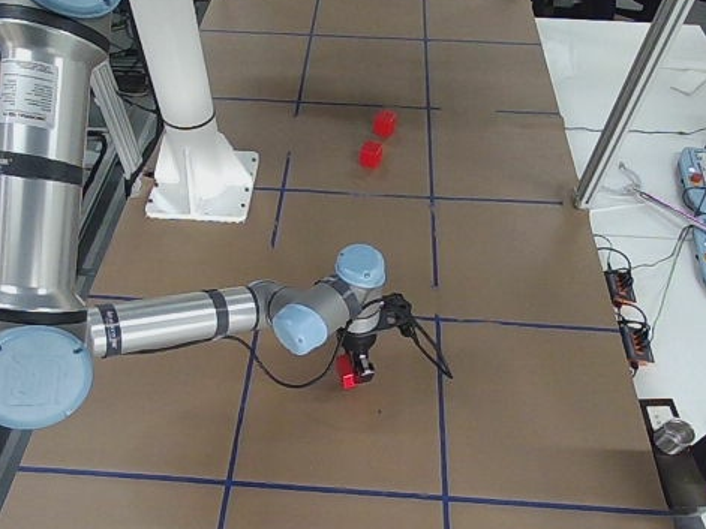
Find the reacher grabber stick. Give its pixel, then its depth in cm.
(637, 188), 164.8 cm
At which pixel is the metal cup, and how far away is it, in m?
(670, 438), 1.084 m
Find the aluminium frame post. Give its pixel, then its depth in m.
(667, 17), 1.050 m
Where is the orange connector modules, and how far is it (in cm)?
(634, 334), 128.9 cm
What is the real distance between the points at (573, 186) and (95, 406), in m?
1.29
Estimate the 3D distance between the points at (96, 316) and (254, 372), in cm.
44.6
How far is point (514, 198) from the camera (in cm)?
146.4
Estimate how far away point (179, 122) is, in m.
1.26
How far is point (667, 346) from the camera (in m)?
1.32
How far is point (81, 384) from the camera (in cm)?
59.9
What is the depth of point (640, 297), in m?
1.40
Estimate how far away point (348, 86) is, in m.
1.77
